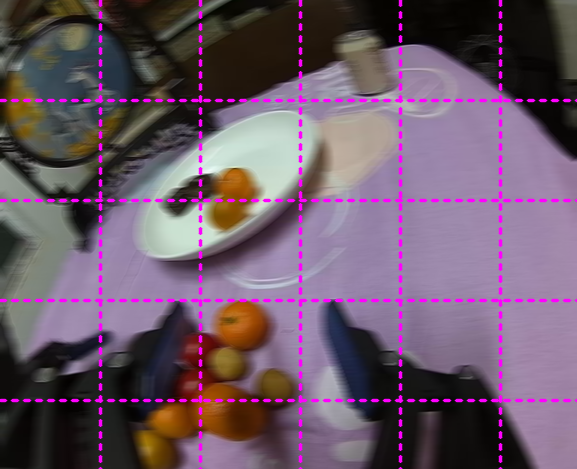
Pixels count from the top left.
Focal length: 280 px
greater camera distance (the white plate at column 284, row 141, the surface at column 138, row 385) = the white plate at column 284, row 141
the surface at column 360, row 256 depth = 20 cm
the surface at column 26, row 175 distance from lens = 37 cm
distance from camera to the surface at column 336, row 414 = 14 cm
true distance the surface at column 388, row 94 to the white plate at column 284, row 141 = 17 cm
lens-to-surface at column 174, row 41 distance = 90 cm
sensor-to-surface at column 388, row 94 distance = 34 cm
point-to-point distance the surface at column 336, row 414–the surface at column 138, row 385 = 12 cm
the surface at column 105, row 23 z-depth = 29 cm
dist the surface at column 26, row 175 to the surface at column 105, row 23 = 35 cm
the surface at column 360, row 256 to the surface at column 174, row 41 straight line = 123 cm
